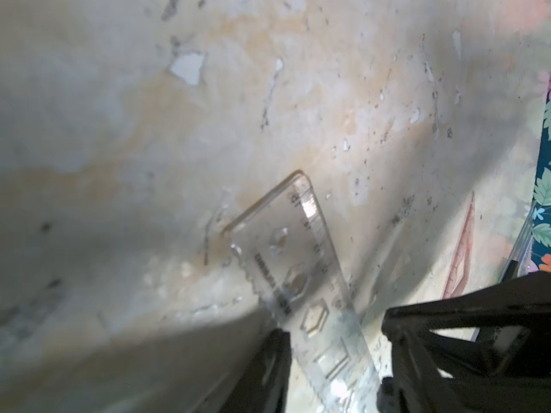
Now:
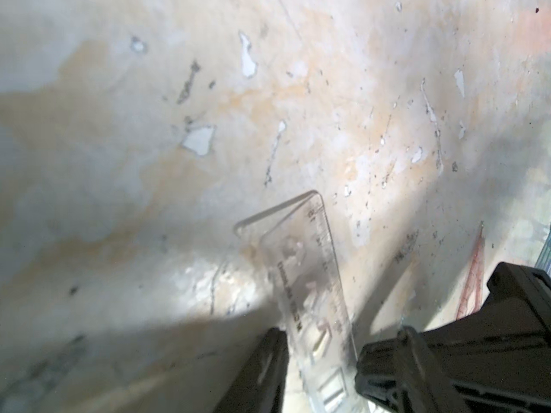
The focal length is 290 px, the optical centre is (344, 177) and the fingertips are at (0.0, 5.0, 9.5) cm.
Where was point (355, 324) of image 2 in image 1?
[352, 285]
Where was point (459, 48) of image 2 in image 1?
[457, 7]
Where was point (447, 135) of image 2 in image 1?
[443, 99]
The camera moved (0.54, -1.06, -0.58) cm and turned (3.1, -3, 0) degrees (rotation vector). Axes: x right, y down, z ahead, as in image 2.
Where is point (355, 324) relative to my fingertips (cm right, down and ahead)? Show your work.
In image 1: (352, 285)
Lens distortion: small, but non-square pixels can throw off triangulation
Depth by eye ≈ 12.9 cm
Right of the camera ≈ 0.5 cm
Down from the camera ≈ 6.1 cm
From the fingertips = (right, down, depth) − fingertips = (0.5, 6.1, 12.9) − (0.0, 5.0, 9.5) = (0.5, 1.1, 3.4) cm
Between the fingers? no
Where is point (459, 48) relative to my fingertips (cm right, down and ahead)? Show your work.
In image 1: (457, 7)
Lens distortion: small
Corrected for the turn = (457, 7) rotated by (-3.1, 3, 0) degrees = (471, 24)
Parallax in y = 24 − 48 = -24 px
Pixels from centre = 24 − 177 = -153 px
Depth = (focal length × move down − pixels from centre × move ahead) / parallax = (290 × (-1.06) − (-153) × (-0.58)) / (-24) = (-307.4 − 88.74) / (-24) = -396.14 / (-24) = 16.5 cm
Right of the camera ≈ 6.6 cm
Down from the camera ≈ -6.9 cm
From the fingertips = (right, down, depth) − fingertips = (6.6, -6.9, 16.5) − (0.0, 5.0, 9.5) = (6.6, -11.9, 7.0) cm
Between the fingers? no
